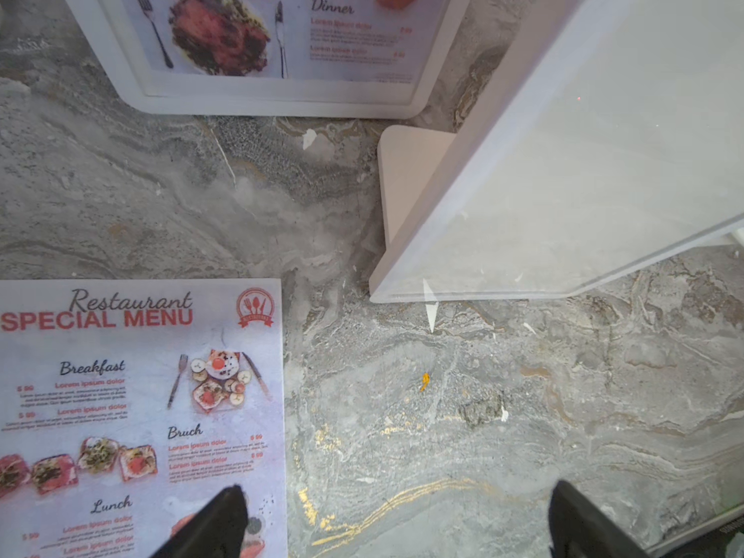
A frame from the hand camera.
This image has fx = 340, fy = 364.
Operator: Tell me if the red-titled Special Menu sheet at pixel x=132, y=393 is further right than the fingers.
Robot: no
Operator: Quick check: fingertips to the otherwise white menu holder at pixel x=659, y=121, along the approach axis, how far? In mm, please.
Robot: 41 millimeters
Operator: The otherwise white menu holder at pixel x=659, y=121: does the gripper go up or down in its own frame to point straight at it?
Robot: up
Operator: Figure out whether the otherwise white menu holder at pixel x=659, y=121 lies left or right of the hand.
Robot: right
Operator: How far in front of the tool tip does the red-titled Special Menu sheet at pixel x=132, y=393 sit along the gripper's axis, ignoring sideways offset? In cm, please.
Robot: 7.8 centimeters
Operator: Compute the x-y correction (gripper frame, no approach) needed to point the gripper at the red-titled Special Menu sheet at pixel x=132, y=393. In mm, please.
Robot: left 139 millimeters, down 30 millimeters
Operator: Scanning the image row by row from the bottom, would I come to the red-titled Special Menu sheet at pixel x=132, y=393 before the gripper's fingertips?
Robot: no
